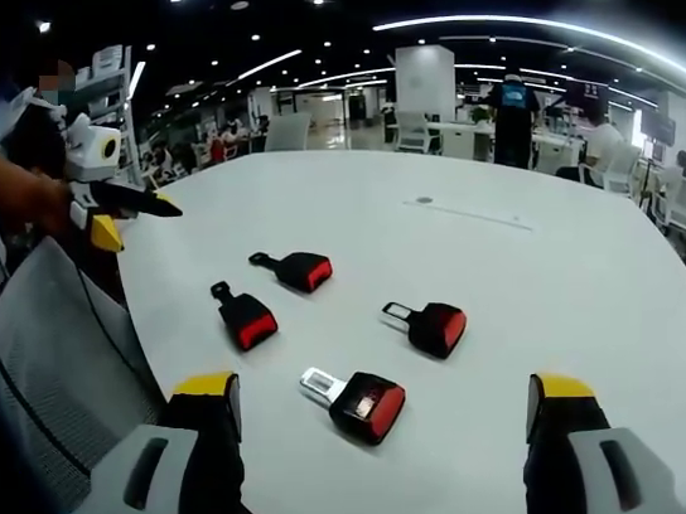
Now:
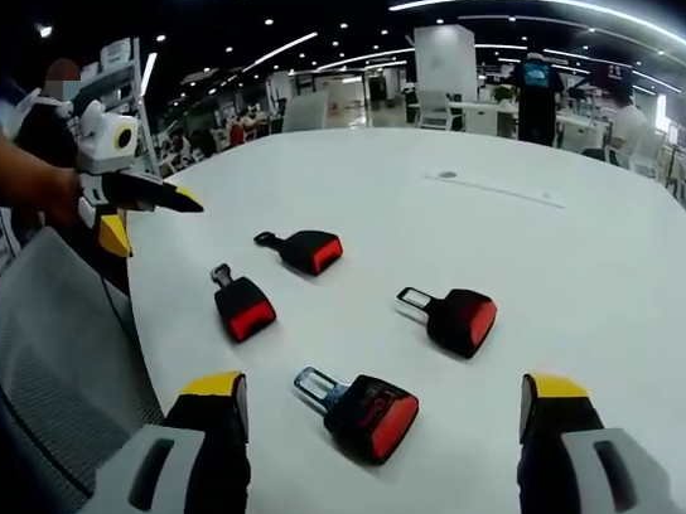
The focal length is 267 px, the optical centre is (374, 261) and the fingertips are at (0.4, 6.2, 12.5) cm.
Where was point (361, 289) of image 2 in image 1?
[350, 304]
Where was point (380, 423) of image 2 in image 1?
[375, 409]
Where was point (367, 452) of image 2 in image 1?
[366, 435]
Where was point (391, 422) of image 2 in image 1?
[384, 408]
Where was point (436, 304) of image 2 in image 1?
[416, 315]
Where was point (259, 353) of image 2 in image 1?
[264, 359]
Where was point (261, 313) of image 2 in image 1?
[265, 325]
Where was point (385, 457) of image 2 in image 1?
[380, 439]
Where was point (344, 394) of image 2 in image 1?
[344, 388]
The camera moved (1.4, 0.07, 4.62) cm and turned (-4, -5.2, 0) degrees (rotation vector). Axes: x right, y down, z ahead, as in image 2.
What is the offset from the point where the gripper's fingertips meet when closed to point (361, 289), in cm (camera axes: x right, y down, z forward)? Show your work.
In image 1: (350, 304)
Lens distortion: small
With the camera's turn undone = (350, 304) rotated by (4, 5.2, 0) degrees = (374, 285)
Shift in x = 374 − 361 = 13 px
Pixels from centre = 374 − 374 = 0 px
Depth = (focal length × move right − pixels from centre × move ahead) ÷ shift = (267 × 1.4 − 0 × 4.62) ÷ 13 = (373.8 − 0) ÷ 13 = 373.8 ÷ 13 = 28.8 cm
Right of the camera = (x − centre x) × depth ÷ focal length = (361 − 374) × 28.8 ÷ 267 = -1.4 cm
Down from the camera = (y − centre y) × depth ÷ focal length = (289 − 261) × 28.8 ÷ 267 = 3.0 cm
From the fingertips = (right, down, depth) − fingertips = (-1.4, 3.0, 28.8) − (0.4, 6.2, 12.5) = (-1.8, -3.2, 16.3) cm
Between the fingers? no
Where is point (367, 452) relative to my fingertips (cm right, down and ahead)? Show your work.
In image 1: (366, 435)
Lens distortion: too large to triangulate
Depth ≈ 13.3 cm
Right of the camera ≈ -0.4 cm
Down from the camera ≈ 11.8 cm
From the fingertips = (right, down, depth) − fingertips = (-0.4, 11.8, 13.3) − (0.4, 6.2, 12.5) = (-0.8, 5.6, 0.8) cm
Between the fingers? no
